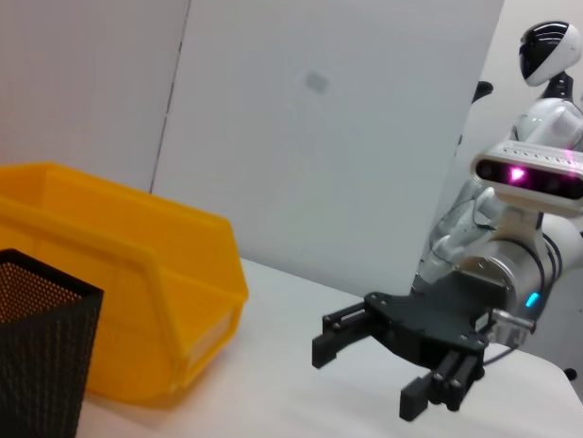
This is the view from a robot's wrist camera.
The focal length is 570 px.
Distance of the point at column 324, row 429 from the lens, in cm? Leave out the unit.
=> 44.6
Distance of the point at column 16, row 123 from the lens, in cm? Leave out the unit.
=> 52.9
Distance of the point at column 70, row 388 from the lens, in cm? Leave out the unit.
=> 31.6
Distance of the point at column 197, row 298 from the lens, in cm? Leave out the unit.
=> 49.5
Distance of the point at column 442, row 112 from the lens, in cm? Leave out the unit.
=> 76.9
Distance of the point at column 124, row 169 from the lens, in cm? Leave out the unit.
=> 75.5
